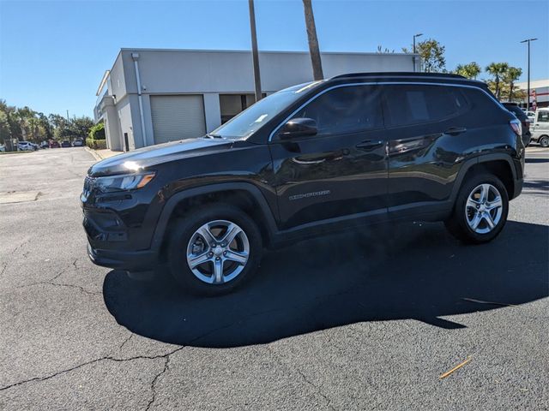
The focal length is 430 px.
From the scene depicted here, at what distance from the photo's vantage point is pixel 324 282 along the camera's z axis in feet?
13.6

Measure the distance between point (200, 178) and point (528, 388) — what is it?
275 centimetres

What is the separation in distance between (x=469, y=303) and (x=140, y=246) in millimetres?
2804

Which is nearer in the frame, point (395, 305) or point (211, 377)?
point (211, 377)

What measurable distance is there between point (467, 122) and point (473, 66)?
50259 mm

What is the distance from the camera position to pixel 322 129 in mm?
4207

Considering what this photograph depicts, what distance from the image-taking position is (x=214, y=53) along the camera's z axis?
25828 mm

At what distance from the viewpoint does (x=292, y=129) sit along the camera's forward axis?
12.8 feet

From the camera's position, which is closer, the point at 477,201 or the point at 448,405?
the point at 448,405

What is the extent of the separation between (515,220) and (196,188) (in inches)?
196

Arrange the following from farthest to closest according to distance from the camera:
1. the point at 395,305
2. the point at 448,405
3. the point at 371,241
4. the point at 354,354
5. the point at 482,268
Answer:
the point at 371,241 > the point at 482,268 > the point at 395,305 > the point at 354,354 > the point at 448,405

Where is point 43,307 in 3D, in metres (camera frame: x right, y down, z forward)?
(-2.06, 0.91, 3.80)

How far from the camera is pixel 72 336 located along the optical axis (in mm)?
3250

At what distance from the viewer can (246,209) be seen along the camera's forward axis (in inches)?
159

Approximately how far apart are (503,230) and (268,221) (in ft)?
11.9

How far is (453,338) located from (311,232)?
5.21ft

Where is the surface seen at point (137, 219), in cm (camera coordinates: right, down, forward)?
(-113, 12, 352)

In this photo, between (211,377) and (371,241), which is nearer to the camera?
(211,377)

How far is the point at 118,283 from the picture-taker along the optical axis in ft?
14.0

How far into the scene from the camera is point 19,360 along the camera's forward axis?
295 centimetres

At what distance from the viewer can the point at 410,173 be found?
15.0ft

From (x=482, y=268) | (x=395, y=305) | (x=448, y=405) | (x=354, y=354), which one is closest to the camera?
(x=448, y=405)

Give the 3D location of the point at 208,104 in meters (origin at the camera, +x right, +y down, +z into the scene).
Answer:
(-4.07, -6.18, 26.14)
